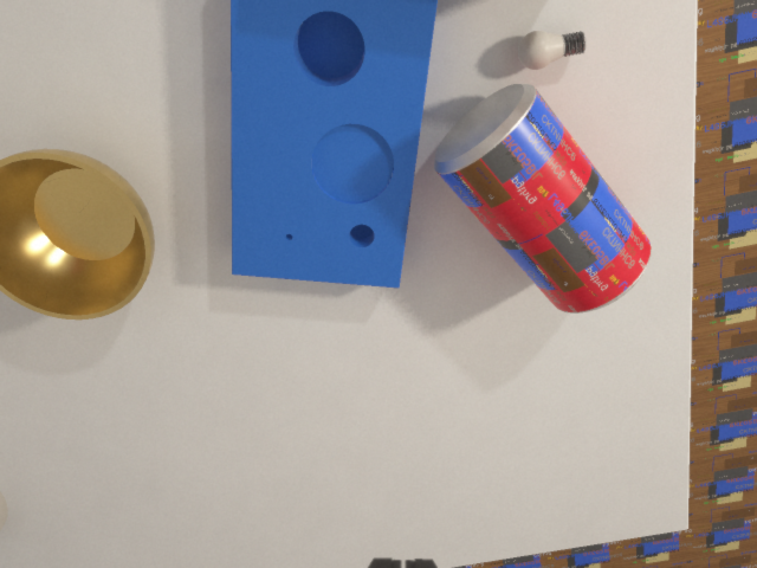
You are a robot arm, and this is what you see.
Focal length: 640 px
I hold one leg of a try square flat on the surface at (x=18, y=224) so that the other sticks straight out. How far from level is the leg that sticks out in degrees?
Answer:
37
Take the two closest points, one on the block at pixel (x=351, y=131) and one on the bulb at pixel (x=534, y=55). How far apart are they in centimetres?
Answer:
5
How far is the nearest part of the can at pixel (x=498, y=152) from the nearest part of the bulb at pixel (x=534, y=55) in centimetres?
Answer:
1
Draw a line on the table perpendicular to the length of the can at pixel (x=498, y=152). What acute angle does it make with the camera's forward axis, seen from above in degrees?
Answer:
48
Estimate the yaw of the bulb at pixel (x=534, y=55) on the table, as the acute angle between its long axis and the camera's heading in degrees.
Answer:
83
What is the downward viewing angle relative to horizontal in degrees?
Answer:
62
